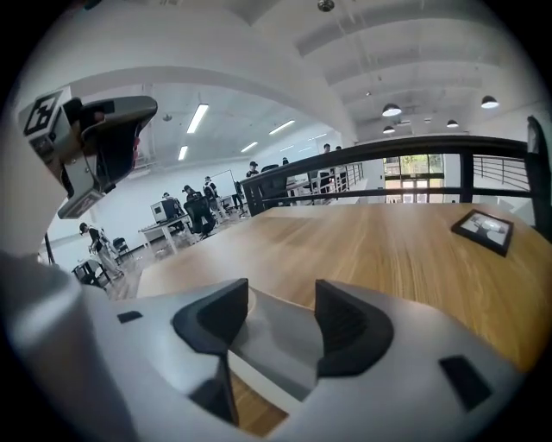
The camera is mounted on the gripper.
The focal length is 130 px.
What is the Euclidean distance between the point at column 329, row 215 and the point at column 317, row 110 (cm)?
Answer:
286.3 cm.
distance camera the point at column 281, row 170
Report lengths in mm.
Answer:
889 mm.
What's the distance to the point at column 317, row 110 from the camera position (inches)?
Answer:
86.6 in.
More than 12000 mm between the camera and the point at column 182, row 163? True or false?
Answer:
False.
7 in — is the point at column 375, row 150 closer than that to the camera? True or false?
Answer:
False.
